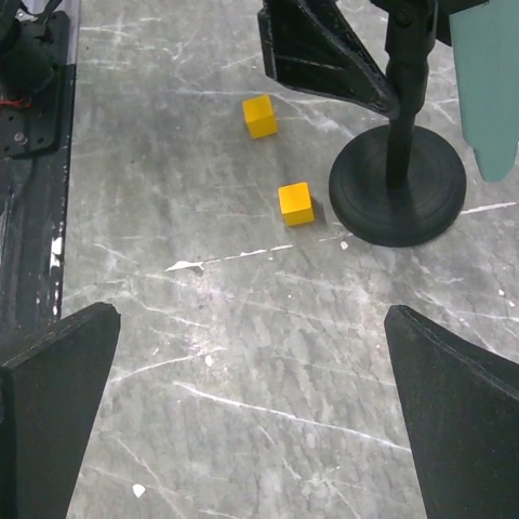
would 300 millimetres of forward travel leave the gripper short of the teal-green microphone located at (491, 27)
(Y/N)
N

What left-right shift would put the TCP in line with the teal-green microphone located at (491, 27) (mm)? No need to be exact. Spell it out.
one hundred two millimetres to the right

